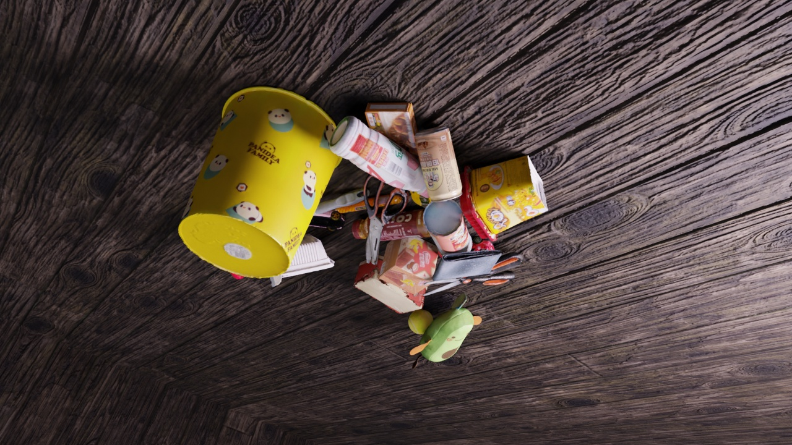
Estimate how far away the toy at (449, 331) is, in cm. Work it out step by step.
Endpoints: (411, 349), (481, 322)
Actual span ≈ 18.8 cm
Apparent span = √((481 − 411)² + (349 − 322)²) = 75 px
Focal length ≈ 570 px
Depth = focal length × actual span / apparent span = 570 × 18.8 / 75 = 142.9 cm
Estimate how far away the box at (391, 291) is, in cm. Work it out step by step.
Endpoints: (358, 268), (422, 306)
Actual span ≈ 17.9 cm
Apparent span = √((422 − 358)² + (306 − 268)²) = 74 px
Depth = focal length × actual span / apparent span = 570 × 17.9 / 74 = 137.9 cm
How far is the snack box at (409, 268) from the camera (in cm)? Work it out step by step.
Endpoints: (420, 237), (402, 289)
Actual span ≈ 11.9 cm
Apparent span = √((420 − 402)² + (289 − 237)²) = 55 px
Depth = focal length × actual span / apparent span = 570 × 11.9 / 55 = 123.3 cm
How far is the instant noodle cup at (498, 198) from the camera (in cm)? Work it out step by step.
Endpoints: (461, 207), (544, 191)
Actual span ≈ 14.6 cm
Apparent span = √((544 − 461)² + (207 − 191)²) = 85 px
Depth = focal length × actual span / apparent span = 570 × 14.6 / 85 = 97.9 cm
